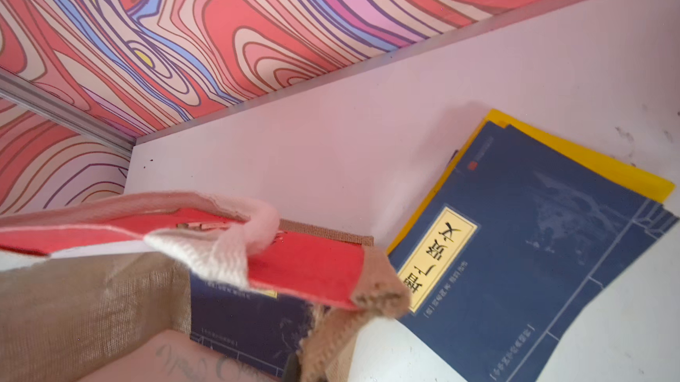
Would at least one of these be false in the camera view: 'the yellow label at [451, 231] is left of the gripper', 'the gripper is right of the yellow label at [451, 231]'? Yes.
Suppose two copies of the canvas bag at [11, 349] slid sideways at the same speed in opposite directions. Which way, right or left, is the one that exits the photo last going? Right.
Is the left half of the image free of the part of the canvas bag at [11, 349]? No.
